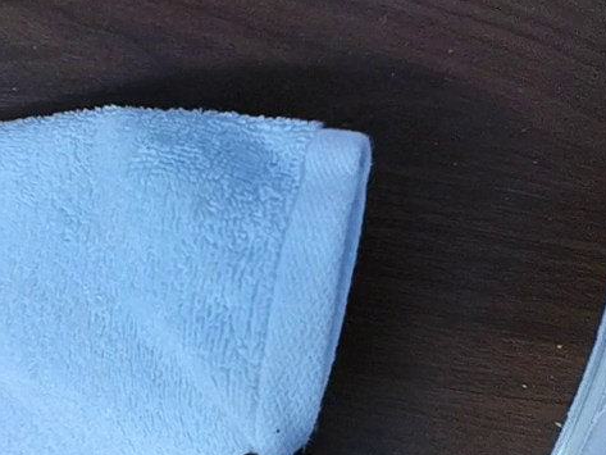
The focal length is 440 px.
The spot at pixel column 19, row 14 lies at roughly 14.2 cm from the camera.
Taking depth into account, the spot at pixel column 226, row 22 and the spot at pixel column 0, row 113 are 10.1 cm apart.
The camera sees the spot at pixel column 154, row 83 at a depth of 14.1 cm.
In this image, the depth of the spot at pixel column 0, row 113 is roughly 14.5 cm.
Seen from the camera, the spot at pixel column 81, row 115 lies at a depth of 13.9 cm.
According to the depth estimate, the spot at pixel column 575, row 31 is 13.1 cm from the camera.
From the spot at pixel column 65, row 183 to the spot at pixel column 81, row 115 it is 2.5 cm.
